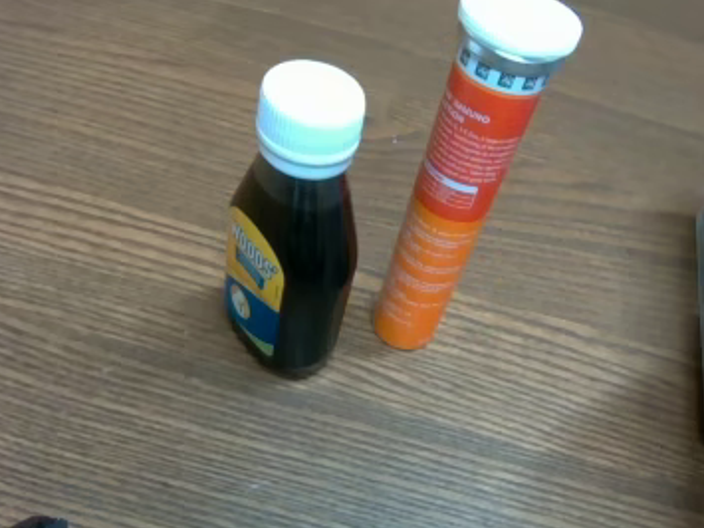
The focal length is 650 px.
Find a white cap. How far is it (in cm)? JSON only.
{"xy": [310, 114], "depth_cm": 17.2}
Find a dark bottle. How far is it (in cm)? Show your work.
Pixel: (292, 235)
Edge pixels: (230, 214), (351, 221)
Size in pixels = sqrt((351 - 230)^2 + (221 - 214)^2) = 121 px
Physical size: about 4.0 cm
Distance = focal length * physical size / size in pixels = 650 * 4.0 / 121 = 21.5 cm
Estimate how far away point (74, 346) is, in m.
0.24
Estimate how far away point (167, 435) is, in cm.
22.6
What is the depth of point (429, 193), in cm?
21.2
